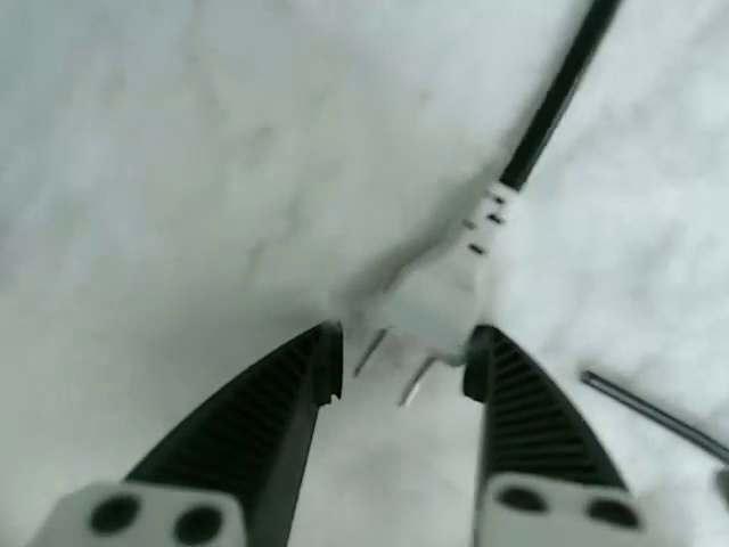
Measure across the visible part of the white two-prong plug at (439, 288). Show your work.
True size ≈ 2.0 cm
Edges: (401, 275), (479, 303)
Apparent size = sqrt((479 - 401)^2 + (303 - 275)^2) = 83 px
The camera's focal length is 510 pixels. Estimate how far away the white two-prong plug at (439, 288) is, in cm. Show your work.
Depth = focal length * true size / apparent size = 510 * 2.0 / 83 = 12.3 cm
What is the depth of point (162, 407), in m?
0.142
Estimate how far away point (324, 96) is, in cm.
11.6
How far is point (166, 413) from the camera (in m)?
0.143
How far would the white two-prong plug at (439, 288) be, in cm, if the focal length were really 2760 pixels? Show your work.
Depth = focal length * true size / apparent size = 2760 * 2.0 / 83 = 66.5 cm
